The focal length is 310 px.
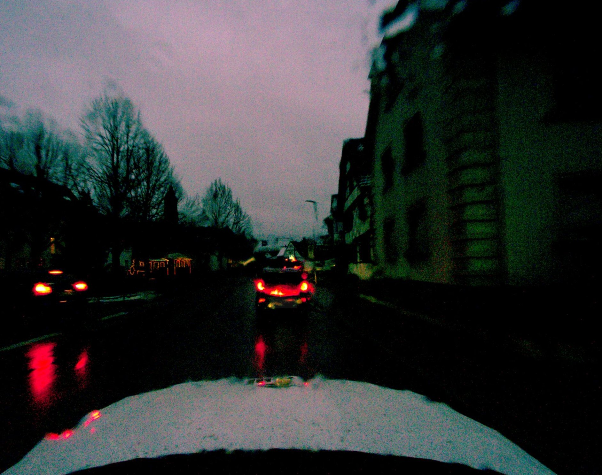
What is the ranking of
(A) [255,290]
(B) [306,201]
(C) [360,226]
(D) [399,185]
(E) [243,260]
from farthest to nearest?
(E) [243,260], (B) [306,201], (C) [360,226], (D) [399,185], (A) [255,290]

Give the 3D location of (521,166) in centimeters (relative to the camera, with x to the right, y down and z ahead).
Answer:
(448, -141, 708)

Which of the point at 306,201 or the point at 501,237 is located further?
the point at 306,201

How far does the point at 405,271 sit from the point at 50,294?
1015 cm

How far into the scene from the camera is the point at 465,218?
6.95 m

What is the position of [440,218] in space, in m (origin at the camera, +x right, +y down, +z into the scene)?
(3.34, -0.44, 8.06)

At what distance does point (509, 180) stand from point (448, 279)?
7.74 ft

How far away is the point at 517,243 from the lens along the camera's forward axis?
22.7 ft

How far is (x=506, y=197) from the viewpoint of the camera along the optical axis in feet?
22.9

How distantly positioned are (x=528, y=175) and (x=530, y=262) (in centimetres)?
176

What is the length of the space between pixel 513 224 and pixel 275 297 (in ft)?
18.5

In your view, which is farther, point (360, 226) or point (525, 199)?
point (360, 226)

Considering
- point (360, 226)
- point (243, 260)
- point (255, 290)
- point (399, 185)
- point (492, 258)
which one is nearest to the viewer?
point (492, 258)

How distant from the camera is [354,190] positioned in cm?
1924

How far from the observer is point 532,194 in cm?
703

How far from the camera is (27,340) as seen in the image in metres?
5.80

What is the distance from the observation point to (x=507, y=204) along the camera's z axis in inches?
273

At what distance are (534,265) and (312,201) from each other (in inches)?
709

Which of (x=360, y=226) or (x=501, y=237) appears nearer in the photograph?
(x=501, y=237)

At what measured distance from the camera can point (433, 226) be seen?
8.34 m

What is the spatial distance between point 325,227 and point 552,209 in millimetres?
40444

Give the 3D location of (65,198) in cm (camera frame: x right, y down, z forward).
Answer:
(-1260, -208, 1545)

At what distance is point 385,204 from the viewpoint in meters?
12.5
